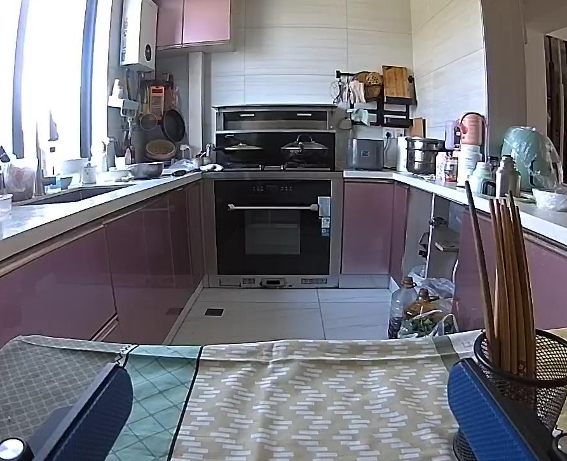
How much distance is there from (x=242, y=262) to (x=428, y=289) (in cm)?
129.4

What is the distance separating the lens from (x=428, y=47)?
96.65 inches

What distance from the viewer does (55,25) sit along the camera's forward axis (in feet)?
5.65

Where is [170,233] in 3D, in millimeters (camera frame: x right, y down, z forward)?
(-575, 12, 1942)

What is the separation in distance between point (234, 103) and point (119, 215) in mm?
1898

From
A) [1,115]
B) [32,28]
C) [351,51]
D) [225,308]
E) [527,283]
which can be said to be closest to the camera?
[527,283]

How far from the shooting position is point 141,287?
1.47 m

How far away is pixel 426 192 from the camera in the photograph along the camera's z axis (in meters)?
1.92

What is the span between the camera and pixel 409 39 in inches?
109.59

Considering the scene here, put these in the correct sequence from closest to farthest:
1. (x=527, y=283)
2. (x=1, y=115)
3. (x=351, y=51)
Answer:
1. (x=527, y=283)
2. (x=1, y=115)
3. (x=351, y=51)

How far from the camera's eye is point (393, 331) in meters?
1.85

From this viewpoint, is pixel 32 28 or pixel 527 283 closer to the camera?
pixel 527 283

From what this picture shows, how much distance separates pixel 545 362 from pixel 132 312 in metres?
1.36

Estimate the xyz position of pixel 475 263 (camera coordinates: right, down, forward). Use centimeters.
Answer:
(70.1, 11.3, 130.5)

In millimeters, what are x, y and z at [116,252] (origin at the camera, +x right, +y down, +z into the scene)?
(-566, 70, 1239)

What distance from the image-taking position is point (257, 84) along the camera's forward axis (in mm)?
2886

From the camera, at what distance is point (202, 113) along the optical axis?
2.88m

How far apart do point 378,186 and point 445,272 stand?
867 mm

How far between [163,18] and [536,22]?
316.0 cm

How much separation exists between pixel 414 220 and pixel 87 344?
6.474ft

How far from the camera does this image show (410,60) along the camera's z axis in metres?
2.82

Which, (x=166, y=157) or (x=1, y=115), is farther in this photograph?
(x=166, y=157)
